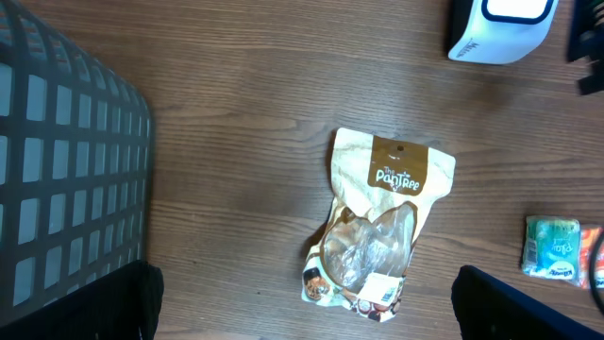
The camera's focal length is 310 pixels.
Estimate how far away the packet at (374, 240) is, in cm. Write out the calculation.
Real size ≈ 21.1 cm
Opposite edges: (357, 312), (398, 142)
Apparent size = sqrt((398 - 357)^2 + (312 - 142)^2) = 175 px
Distance from the camera = focal length * real size / apparent size = 310 * 21.1 / 175 = 37.4 cm
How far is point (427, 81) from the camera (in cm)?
39.4
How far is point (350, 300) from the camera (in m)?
0.367
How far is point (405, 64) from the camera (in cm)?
39.3
